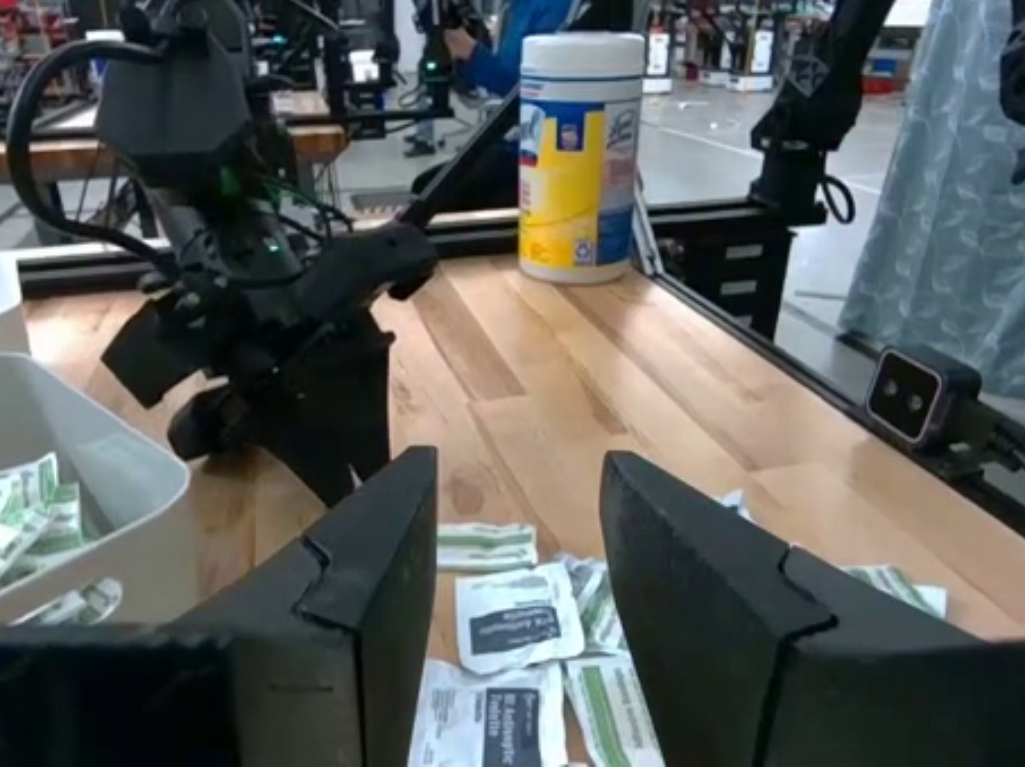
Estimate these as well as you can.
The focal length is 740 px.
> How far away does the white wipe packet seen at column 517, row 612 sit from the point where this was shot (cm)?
29.8 cm
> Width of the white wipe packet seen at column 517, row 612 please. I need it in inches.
1.9 in
